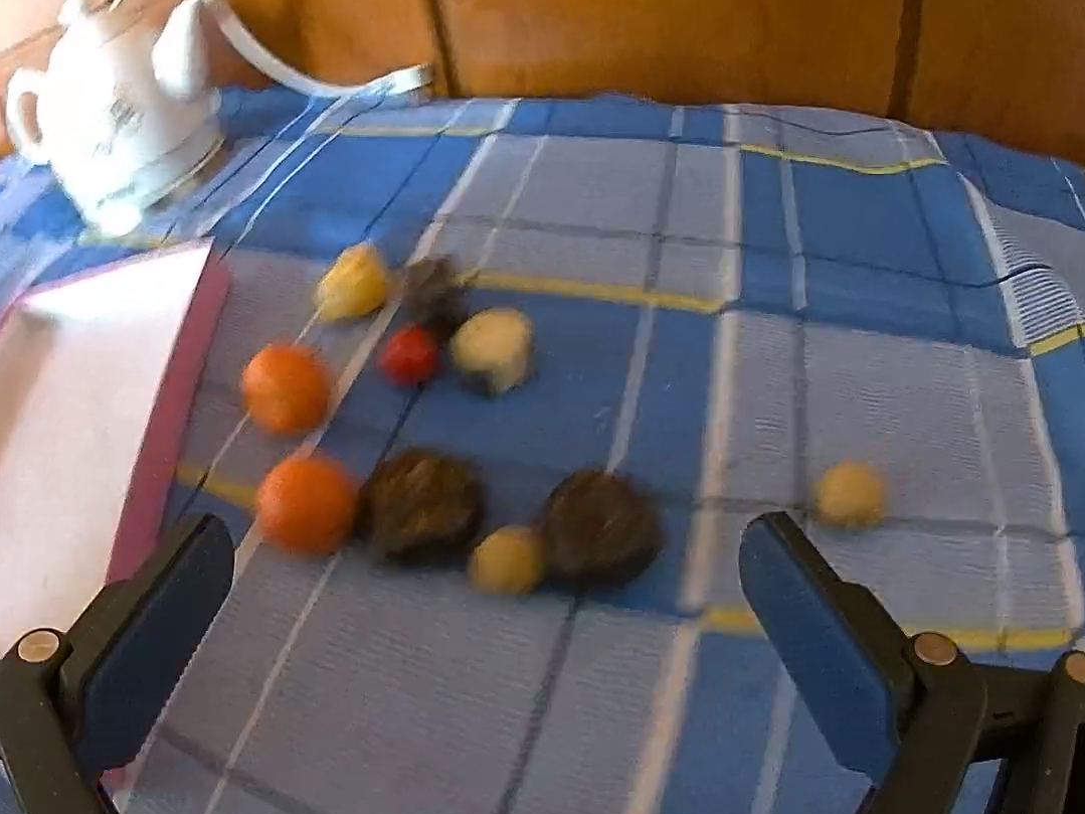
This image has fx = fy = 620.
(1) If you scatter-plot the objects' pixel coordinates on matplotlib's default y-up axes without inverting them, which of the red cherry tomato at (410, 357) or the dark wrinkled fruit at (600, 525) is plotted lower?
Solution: the red cherry tomato
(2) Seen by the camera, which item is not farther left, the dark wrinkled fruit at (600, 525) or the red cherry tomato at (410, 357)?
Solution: the dark wrinkled fruit
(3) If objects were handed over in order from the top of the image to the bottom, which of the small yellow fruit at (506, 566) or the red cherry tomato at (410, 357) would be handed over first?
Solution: the red cherry tomato
